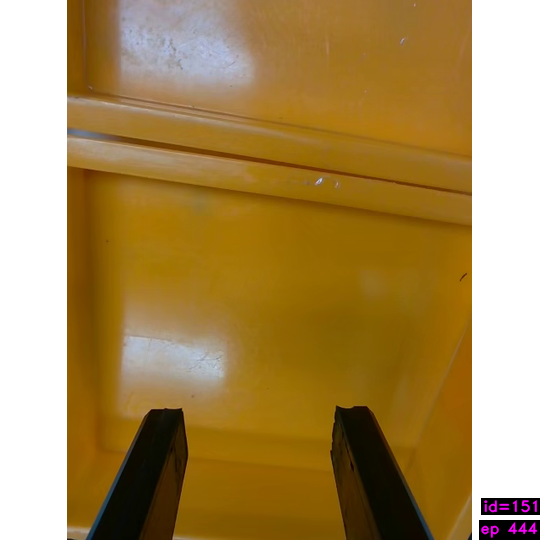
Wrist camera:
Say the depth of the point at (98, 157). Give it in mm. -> Approx. 164 mm.
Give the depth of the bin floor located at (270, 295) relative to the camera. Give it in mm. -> Approx. 259 mm.
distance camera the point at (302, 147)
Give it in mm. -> Approx. 160 mm.
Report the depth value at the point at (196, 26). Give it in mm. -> Approx. 196 mm.
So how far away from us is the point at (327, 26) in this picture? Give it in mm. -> Approx. 196 mm.
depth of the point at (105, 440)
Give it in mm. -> Approx. 315 mm.
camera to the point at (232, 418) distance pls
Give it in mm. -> Approx. 303 mm.
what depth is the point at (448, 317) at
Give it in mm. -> Approx. 266 mm.
